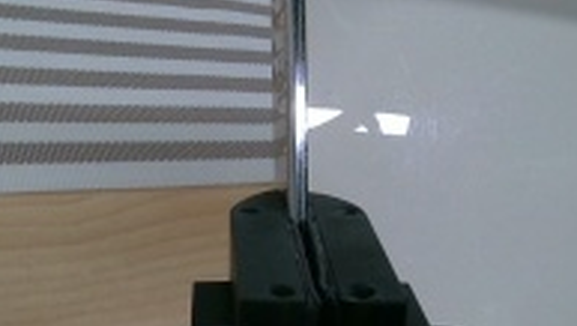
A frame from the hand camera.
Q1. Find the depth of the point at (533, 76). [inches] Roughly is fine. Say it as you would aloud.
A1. seven inches

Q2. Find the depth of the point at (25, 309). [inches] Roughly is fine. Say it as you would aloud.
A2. eight inches

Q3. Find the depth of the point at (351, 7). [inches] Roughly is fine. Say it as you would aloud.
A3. six inches

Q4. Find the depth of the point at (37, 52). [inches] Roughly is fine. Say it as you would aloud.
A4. eleven inches

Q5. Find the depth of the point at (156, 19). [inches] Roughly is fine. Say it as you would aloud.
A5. fourteen inches

